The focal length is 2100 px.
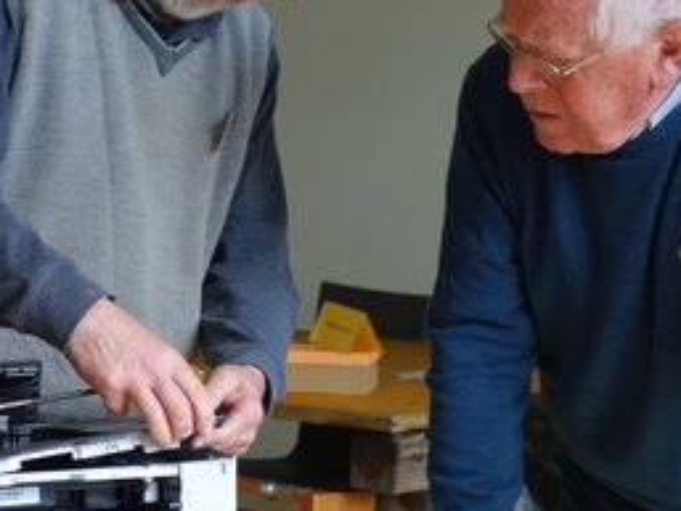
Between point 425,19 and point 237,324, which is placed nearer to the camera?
point 237,324

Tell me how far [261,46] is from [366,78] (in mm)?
3445

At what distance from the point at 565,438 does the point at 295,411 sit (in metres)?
1.59

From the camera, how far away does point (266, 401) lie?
2.01 m

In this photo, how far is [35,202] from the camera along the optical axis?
2061 mm

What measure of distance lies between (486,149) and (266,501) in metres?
1.66

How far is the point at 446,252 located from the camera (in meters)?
2.06

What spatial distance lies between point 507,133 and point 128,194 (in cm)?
38

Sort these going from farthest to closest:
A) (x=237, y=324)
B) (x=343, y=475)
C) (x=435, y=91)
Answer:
(x=435, y=91) → (x=343, y=475) → (x=237, y=324)

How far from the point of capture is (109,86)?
6.84ft

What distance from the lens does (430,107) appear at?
553 cm

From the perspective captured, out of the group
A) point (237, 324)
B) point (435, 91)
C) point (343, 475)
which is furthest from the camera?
point (435, 91)

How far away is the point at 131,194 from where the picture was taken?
6.89 ft

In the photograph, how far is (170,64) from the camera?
84.0 inches

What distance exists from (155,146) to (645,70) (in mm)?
533

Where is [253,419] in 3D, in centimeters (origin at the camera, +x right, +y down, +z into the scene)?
(-8, 15, 191)

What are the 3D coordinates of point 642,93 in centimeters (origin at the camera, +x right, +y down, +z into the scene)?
(27, -14, 187)

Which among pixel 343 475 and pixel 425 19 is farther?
pixel 425 19

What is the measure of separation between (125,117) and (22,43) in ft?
0.43

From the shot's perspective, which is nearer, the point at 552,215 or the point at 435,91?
the point at 552,215

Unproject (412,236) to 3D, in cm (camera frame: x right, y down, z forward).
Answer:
(19, -5, 558)

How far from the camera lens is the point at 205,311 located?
221 centimetres

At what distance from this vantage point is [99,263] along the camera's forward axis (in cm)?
209
